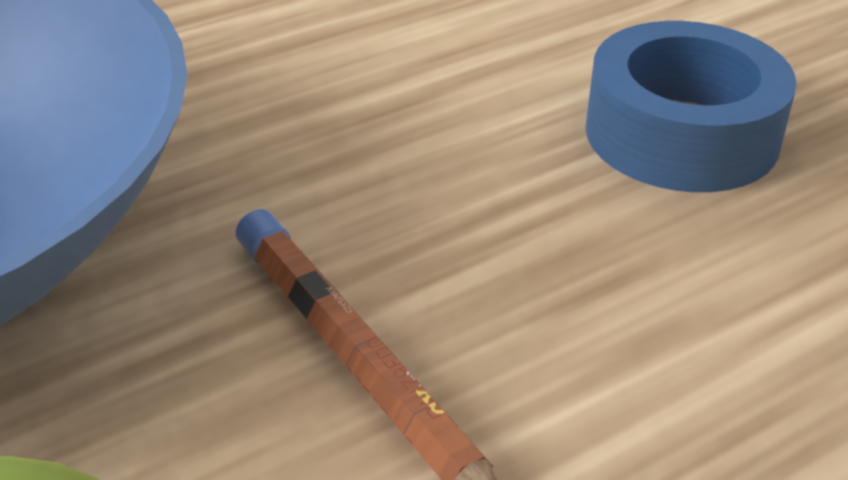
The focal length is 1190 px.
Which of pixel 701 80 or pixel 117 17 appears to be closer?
pixel 117 17

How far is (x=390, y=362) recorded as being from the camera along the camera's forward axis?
0.223 metres

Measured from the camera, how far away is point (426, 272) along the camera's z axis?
0.844ft

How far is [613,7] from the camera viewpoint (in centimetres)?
35.1

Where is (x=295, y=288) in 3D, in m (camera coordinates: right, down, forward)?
(-0.026, 0.010, 0.242)

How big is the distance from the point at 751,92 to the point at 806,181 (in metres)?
0.026

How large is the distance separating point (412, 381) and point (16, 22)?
0.464ft

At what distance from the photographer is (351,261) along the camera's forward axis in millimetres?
260

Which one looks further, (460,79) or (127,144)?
(460,79)

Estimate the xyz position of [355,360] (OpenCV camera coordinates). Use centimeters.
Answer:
(-1.3, 2.3, 22.6)

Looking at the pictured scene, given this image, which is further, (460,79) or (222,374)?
(460,79)

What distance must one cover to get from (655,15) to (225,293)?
16.5cm

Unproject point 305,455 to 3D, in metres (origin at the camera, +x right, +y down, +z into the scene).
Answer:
(-0.022, 0.039, 0.217)

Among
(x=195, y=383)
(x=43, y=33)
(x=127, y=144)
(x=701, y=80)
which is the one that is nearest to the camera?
(x=195, y=383)

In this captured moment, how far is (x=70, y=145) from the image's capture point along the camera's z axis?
272 mm

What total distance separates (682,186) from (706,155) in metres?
0.010

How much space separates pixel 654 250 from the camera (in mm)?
264

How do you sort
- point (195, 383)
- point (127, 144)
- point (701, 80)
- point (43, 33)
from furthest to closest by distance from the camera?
1. point (701, 80)
2. point (43, 33)
3. point (127, 144)
4. point (195, 383)

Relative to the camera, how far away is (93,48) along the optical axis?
27.6 centimetres

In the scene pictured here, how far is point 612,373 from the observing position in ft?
0.770

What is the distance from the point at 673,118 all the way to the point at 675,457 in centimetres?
8.6

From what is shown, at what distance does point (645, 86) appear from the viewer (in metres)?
0.307

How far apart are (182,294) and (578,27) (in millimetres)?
150
